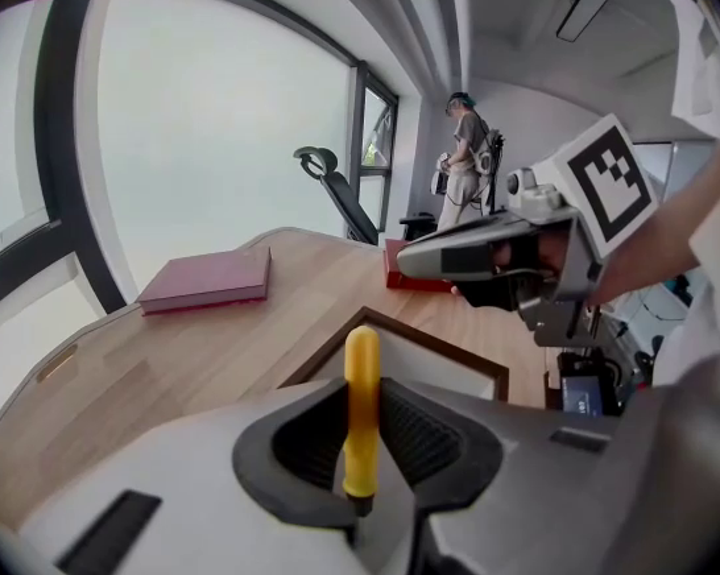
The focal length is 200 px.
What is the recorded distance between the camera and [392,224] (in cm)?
256.3

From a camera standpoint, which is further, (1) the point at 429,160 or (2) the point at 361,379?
(1) the point at 429,160

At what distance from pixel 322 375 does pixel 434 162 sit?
2930 mm

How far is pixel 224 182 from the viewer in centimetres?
69.8

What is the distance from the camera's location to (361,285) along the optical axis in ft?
1.21

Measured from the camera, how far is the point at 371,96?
144.4 centimetres

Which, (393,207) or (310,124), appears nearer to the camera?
(310,124)

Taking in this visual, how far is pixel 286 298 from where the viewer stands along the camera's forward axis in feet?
1.06

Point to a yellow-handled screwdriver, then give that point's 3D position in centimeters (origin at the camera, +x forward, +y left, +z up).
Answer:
(361, 379), at (10.1, -0.1, -4.9)

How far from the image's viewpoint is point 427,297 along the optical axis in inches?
13.88

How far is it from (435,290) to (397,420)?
316 millimetres

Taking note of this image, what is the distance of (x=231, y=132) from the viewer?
0.62 meters

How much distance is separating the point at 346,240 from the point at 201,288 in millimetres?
375

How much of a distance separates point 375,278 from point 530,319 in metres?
0.28

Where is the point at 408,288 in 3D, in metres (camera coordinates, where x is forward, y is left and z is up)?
(0.366, -0.090, -0.001)

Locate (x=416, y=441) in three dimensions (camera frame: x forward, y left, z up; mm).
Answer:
(70, -23, -64)

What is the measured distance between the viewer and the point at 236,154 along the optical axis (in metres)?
0.69

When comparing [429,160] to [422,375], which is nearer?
[422,375]
